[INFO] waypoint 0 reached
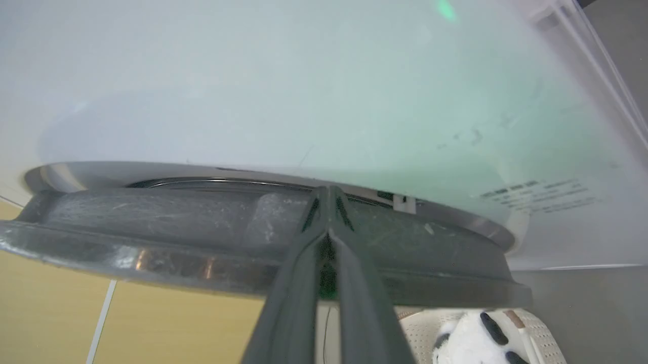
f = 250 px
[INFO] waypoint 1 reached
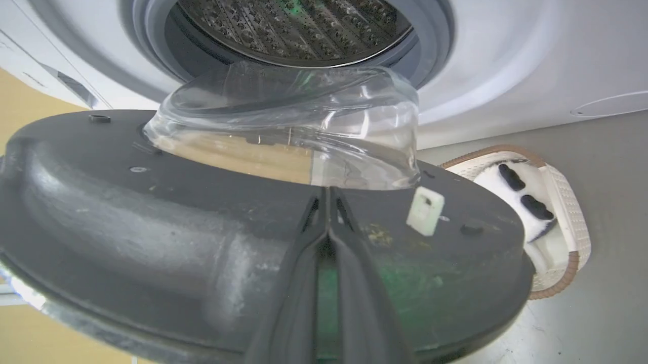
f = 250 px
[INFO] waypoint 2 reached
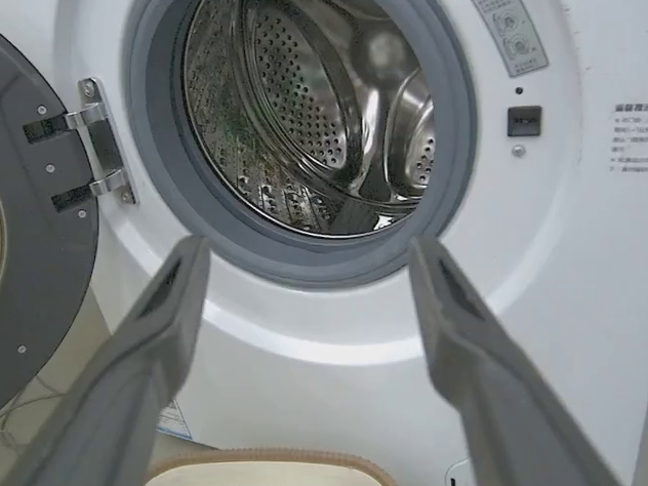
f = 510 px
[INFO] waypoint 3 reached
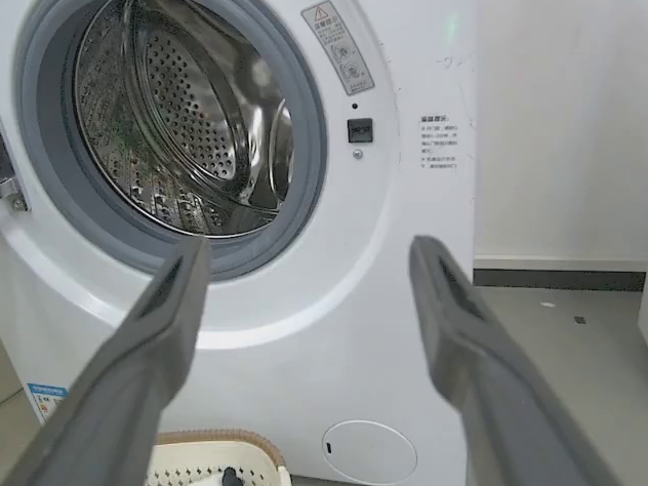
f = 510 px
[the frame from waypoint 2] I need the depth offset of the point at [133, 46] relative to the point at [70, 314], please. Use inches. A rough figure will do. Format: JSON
{"answer_in": -3}
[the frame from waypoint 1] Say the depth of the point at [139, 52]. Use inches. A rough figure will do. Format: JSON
{"answer_in": 11}
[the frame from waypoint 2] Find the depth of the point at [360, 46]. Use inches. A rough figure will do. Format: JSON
{"answer_in": 30}
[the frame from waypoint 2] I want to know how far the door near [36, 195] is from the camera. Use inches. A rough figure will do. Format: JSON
{"answer_in": 19}
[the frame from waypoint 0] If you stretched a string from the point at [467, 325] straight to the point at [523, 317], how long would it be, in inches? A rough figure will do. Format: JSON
{"answer_in": 4}
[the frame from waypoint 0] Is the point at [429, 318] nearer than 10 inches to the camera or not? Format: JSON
{"answer": false}
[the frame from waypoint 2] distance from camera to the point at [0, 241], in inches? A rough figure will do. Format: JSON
{"answer_in": 18}
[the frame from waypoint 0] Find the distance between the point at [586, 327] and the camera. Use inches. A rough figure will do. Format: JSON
{"answer_in": 15}
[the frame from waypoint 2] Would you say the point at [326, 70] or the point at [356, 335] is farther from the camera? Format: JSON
{"answer": "point at [326, 70]"}
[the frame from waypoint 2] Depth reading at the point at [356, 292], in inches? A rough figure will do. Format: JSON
{"answer_in": 20}
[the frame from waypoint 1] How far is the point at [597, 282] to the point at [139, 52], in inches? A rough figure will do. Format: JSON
{"answer_in": 29}
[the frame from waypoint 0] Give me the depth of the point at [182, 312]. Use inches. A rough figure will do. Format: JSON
{"answer_in": 35}
